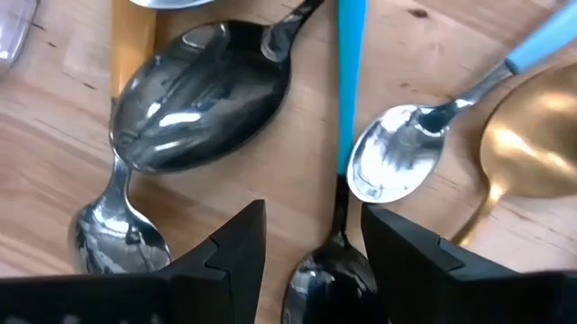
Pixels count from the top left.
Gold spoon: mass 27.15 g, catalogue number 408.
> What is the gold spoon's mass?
27.15 g
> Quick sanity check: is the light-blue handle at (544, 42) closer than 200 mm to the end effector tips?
Yes.
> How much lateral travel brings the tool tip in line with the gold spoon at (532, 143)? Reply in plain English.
Looks like 75 mm right.
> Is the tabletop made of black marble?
No, it looks like light wood.
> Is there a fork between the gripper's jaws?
No, there is a spoon between the jaws.
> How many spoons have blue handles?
Two.
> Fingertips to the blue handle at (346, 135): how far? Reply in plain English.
Around 30 mm, I'd say.
